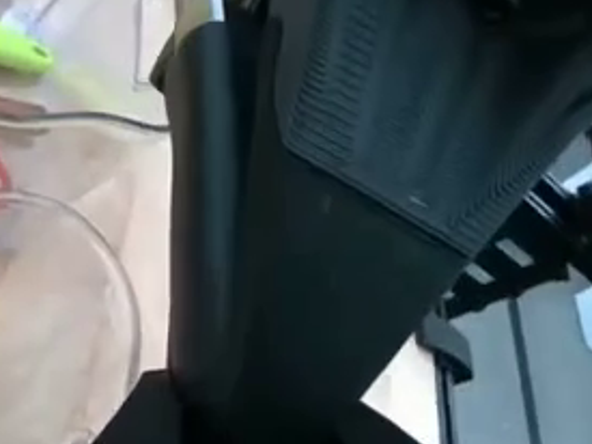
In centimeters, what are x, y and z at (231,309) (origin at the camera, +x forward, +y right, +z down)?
(8.5, -0.8, 1.1)

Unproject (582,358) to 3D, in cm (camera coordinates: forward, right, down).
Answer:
(302.9, 115.1, 56.6)

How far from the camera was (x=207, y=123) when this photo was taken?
0.308 ft

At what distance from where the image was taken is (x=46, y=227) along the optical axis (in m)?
0.281

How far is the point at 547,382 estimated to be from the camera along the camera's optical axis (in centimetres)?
269.0

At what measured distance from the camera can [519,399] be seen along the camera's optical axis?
247.7 cm

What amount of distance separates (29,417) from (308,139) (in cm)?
19.9

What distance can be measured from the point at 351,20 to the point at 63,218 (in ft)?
0.771

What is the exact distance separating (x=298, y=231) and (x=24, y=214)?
22.3 cm

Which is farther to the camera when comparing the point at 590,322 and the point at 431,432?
the point at 590,322

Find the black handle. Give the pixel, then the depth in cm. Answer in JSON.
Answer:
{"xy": [218, 350], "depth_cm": 8.5}

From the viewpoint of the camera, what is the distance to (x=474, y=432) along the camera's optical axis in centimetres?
218.0

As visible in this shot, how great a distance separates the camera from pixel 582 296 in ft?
10.771

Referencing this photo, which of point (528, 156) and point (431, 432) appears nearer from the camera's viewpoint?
point (528, 156)

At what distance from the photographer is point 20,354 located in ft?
0.806

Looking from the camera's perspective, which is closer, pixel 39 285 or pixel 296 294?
pixel 296 294

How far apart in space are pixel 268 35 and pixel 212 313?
0.034 meters

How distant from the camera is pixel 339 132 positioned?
0.083 meters
